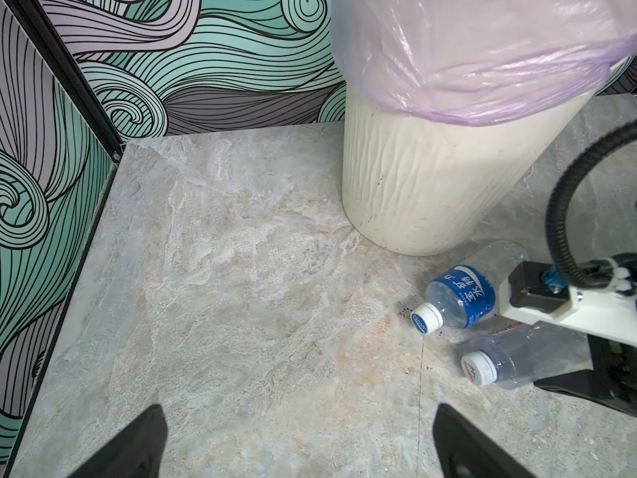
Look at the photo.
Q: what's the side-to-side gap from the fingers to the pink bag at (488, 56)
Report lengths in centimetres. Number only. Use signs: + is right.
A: 13.5
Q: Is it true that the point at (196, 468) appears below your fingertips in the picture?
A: yes
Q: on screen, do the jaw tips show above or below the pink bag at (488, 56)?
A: below
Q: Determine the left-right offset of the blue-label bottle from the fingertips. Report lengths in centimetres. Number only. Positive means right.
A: 18.9
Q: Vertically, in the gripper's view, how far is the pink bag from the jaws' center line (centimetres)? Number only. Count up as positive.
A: 11.7
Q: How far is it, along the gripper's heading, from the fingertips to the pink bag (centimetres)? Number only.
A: 16.9
